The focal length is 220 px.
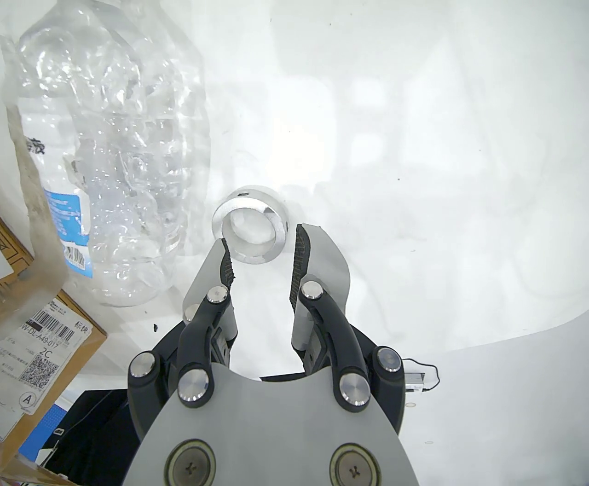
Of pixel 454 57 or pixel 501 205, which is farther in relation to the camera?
pixel 501 205

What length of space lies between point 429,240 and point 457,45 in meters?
0.249

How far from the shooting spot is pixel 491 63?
22.1cm

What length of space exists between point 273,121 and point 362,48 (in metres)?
0.131

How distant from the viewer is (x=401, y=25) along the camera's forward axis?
0.719 ft

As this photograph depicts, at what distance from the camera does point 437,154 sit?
0.274 meters

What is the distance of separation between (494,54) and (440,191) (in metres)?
0.167

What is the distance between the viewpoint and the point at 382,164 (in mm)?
289

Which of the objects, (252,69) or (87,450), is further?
(87,450)

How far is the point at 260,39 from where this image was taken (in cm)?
24.4

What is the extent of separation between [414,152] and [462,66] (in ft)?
0.347

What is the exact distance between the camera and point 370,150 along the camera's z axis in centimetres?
28.4

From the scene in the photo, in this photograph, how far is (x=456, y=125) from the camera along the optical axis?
10.08 inches

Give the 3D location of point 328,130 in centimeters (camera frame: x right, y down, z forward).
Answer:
(5.7, -13.4, 28.0)

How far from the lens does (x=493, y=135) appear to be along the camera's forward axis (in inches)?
10.00

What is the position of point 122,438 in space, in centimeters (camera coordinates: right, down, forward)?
(-53.3, 68.1, 67.0)

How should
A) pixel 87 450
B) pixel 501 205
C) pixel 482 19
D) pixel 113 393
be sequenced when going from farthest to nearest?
pixel 113 393 > pixel 87 450 > pixel 501 205 > pixel 482 19

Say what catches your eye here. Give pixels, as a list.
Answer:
- water bottle (111, 151)
- small metal ring (250, 226)
